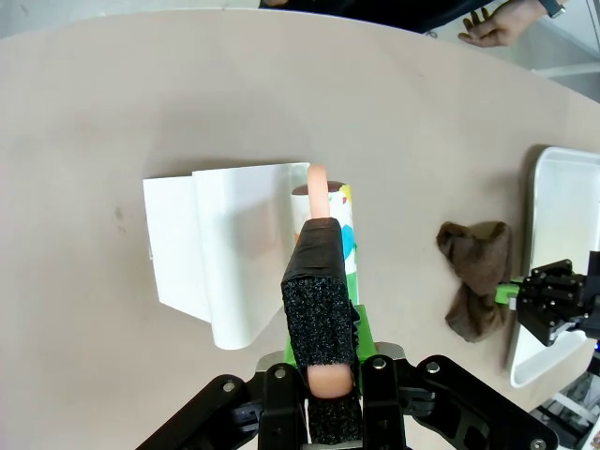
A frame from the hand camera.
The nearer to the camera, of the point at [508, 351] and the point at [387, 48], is the point at [387, 48].
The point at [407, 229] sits 33.0 cm from the camera.
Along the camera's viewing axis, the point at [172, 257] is 23.3 cm out.
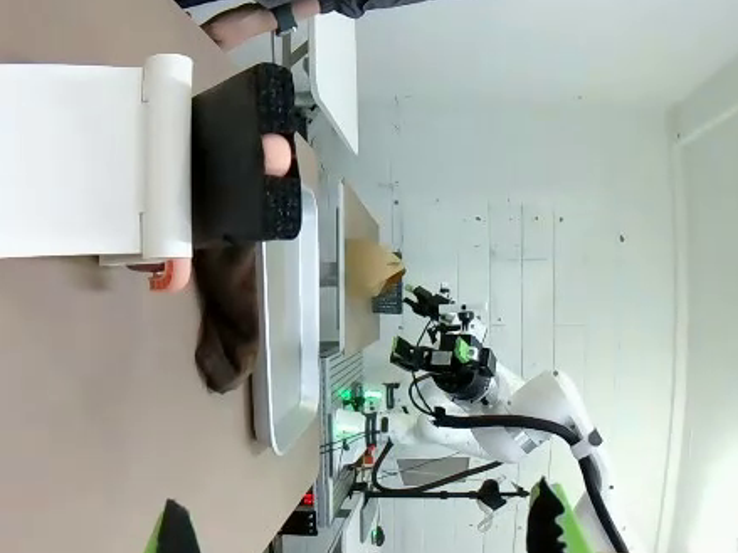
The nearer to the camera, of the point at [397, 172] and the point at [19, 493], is the point at [19, 493].
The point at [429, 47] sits 334.0 cm from the camera.
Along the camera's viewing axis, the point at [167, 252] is 29.7 cm out.
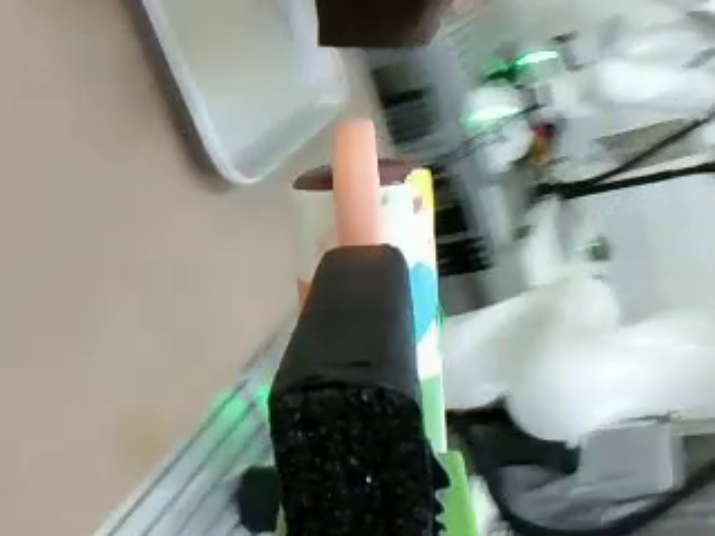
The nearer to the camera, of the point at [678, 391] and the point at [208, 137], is the point at [208, 137].
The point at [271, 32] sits 83.3 cm from the camera.
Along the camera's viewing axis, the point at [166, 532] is 57.1 cm out.
